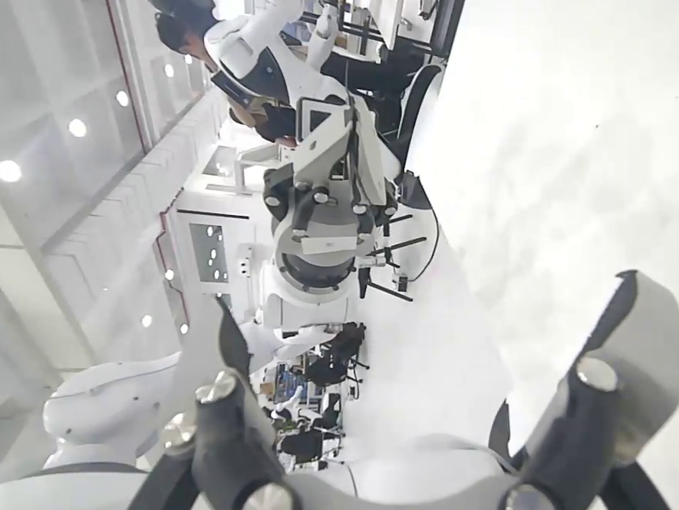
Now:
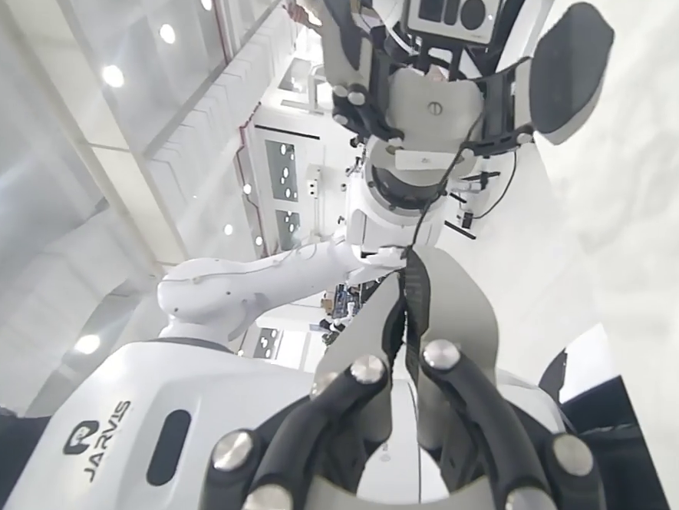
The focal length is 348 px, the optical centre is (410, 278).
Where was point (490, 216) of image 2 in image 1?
[421, 279]
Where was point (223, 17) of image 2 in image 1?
[141, 111]
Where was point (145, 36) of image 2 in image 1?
[51, 131]
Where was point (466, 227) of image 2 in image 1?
[402, 291]
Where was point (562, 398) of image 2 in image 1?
[511, 451]
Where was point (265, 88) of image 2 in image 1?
[188, 174]
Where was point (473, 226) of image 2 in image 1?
[409, 289]
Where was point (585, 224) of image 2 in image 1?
[484, 290]
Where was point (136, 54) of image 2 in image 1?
[42, 149]
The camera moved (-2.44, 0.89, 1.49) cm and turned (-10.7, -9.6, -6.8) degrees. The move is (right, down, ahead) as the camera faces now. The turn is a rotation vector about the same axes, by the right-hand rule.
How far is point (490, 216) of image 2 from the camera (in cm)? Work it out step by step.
Match in image 1: (421, 279)
Lens distortion: small
With the camera's turn undone = (421, 279) rotated by (10.7, 9.6, 6.8) degrees = (485, 218)
Disparity in x = 485 - 490 = -5 px, too small to triangulate
Depth ~ 255.1 cm
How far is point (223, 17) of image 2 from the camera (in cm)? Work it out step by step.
Match in image 1: (141, 111)
Lens distortion: too large to triangulate
Depth ~ 480.5 cm
